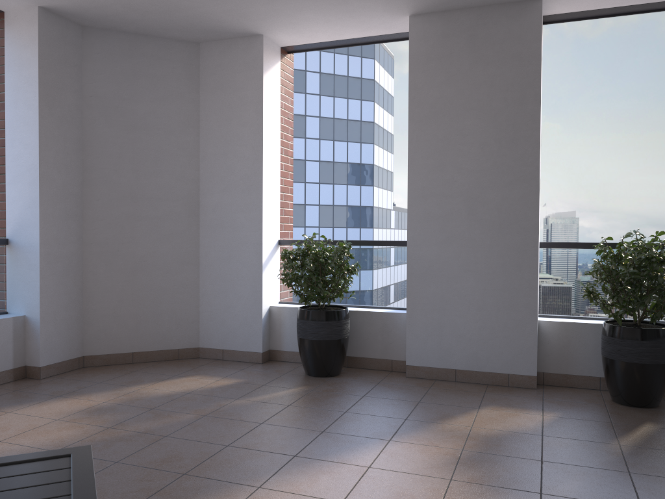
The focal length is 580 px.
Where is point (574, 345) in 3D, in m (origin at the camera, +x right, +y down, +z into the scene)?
(1.83, 0.73, 4.36)

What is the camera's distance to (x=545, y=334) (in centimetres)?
443

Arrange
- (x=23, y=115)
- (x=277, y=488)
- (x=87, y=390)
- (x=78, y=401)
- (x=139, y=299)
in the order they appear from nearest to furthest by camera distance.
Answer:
(x=277, y=488) → (x=78, y=401) → (x=87, y=390) → (x=23, y=115) → (x=139, y=299)

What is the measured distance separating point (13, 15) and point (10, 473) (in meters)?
4.14

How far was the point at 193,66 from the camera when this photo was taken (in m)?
5.26

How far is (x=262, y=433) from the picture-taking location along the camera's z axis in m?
3.32

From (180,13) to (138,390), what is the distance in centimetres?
294

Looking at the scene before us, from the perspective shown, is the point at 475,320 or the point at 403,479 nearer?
the point at 403,479

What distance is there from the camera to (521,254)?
4.34 m

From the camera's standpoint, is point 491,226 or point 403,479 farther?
point 491,226

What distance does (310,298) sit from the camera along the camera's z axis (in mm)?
4625

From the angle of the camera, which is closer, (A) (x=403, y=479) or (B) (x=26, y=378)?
(A) (x=403, y=479)

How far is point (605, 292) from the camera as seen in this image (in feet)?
13.4

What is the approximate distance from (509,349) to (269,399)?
6.06ft

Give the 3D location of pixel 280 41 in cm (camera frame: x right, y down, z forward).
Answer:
(-47, -189, 522)

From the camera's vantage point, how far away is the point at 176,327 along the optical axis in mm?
5252

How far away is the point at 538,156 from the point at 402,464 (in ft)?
8.36

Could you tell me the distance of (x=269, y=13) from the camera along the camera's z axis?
15.0 ft

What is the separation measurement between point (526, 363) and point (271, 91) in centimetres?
317

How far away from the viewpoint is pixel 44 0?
4.35m

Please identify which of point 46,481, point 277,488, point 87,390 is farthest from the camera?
point 87,390

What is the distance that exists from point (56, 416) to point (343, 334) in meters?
2.12

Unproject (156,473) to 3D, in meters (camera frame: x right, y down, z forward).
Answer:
(-0.84, 1.07, 2.76)
